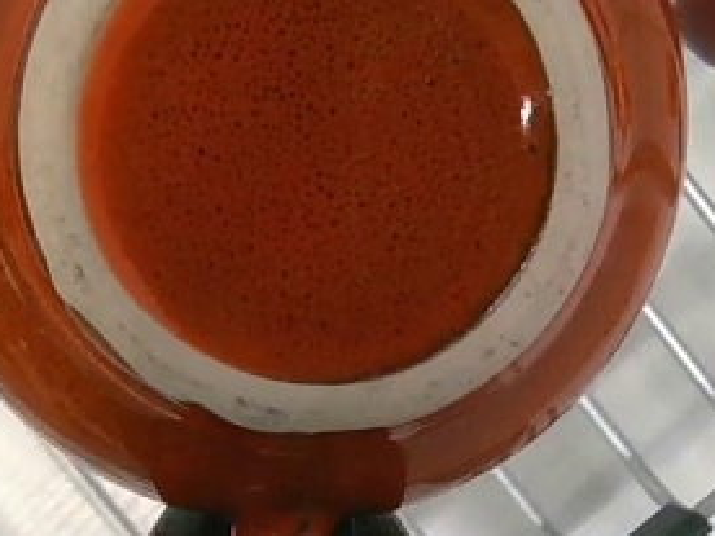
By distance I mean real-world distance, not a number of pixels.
A straight line from the spot at (470,278) to the spot at (180,441) would be 1.2 in long.
The spot at (29,340) sits 3.4 in from the camera.
Between the spot at (563,506) and the spot at (317,273), the object deeper in the scene is the spot at (563,506).
The vector from the spot at (317,273) to the spot at (345,128) has a length of 0.5 in.
